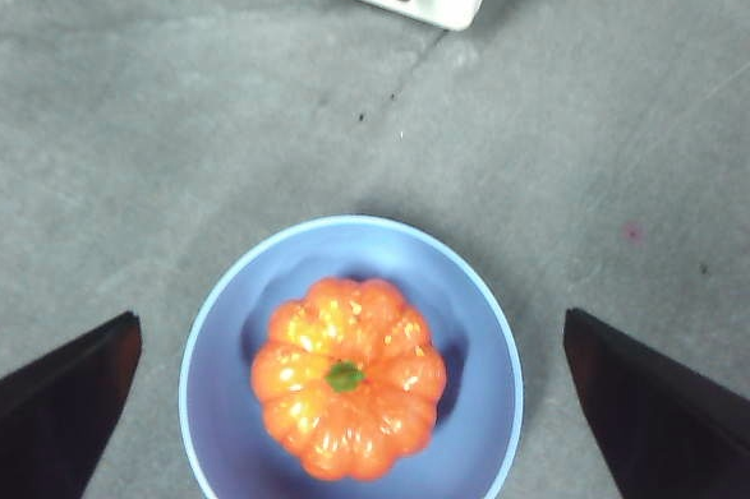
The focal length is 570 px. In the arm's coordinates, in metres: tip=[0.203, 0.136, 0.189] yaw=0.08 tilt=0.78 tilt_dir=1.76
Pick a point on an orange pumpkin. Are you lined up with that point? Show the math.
Orange pumpkin: pixel (348, 377)
Going straight down, the gripper lands at: (381, 379)
Offset right in the image ≈ -0.012 m
Offset up in the image ≈ 0.001 m
Image right, in the arm's axes = (cos(yaw), sin(yaw)) = (cos(0.08), sin(0.08)) = (0.997, 0.080)
Image up, in the arm's axes = (-sin(yaw), cos(yaw)) = (-0.080, 0.997)
Move = offset right × image right + offset up × image up = -0.012 × (0.997, 0.080) + 0.001 × (-0.080, 0.997) = (-0.012, 0.000) m
Target = tip + move = (0.203, 0.136) + (-0.012, 0.000) = (0.191, 0.136) m
Length of the move = √((-0.012)² + 0.000²) = 0.012 m
Lined up (within 0.02 m)? 0.012 < 0.02, so yes
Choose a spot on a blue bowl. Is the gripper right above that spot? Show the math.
Blue bowl: pixel (237, 463)
Going straight down, the gripper lands at: (381, 379)
Offset right in the image ≈ -0.061 m
Offset up in the image ≈ -0.030 m
Image right, in the arm's axes = (cos(yaw), sin(yaw)) = (cos(0.08), sin(0.08)) = (0.997, 0.080)
Image up, in the arm's axes = (-sin(yaw), cos(yaw)) = (-0.080, 0.997)
Move = offset right × image right + offset up × image up = -0.061 × (0.997, 0.080) + (-0.030) × (-0.080, 0.997) = (-0.058, -0.035) m
Target = tip + move = (0.203, 0.136) + (-0.058, -0.035) = (0.145, 0.101) m
Length of the move = √((-0.058)² + (-0.035)²) = 0.068 m
Lined up (within 0.02 m)? 0.068 ≥ 0.02, so no
